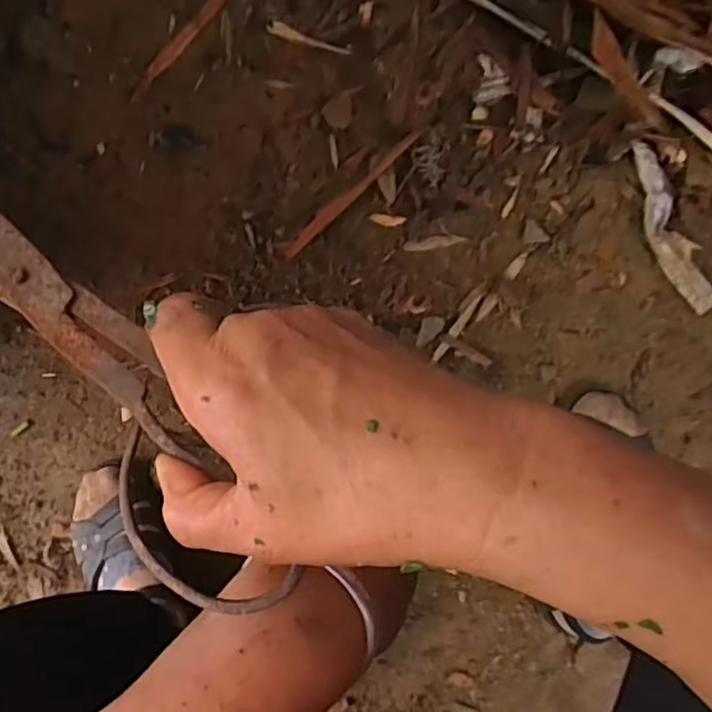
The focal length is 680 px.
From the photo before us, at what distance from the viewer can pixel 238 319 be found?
0.213 m

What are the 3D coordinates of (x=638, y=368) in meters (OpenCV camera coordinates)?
(0.289, 0.013, 0.719)

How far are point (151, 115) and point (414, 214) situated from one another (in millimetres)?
293

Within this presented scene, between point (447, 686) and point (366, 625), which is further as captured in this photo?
point (447, 686)

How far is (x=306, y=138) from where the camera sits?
2.332ft

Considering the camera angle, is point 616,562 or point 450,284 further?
point 450,284

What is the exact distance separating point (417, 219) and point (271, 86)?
0.206 meters

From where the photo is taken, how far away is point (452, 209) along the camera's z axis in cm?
72.1

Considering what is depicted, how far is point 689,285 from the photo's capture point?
70.6cm

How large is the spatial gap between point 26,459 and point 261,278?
0.313 meters

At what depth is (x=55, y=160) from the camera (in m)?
0.700

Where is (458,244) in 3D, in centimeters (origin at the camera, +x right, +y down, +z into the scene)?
(10.4, -11.5, 71.4)

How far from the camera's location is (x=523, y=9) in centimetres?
67.4

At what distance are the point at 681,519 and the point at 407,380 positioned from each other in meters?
0.083

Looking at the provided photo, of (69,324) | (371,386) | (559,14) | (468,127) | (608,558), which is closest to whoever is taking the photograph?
(608,558)

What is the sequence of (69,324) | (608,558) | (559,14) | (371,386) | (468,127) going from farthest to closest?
(468,127), (559,14), (69,324), (371,386), (608,558)

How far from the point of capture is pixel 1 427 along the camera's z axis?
2.266 feet

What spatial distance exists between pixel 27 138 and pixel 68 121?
0.154 feet

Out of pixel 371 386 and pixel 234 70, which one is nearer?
pixel 371 386

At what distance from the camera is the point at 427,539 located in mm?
190

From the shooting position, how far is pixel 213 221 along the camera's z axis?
0.706 meters

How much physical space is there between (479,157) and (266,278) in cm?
25.1

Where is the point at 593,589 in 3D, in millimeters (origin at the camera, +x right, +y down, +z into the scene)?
(63, 62, 184)
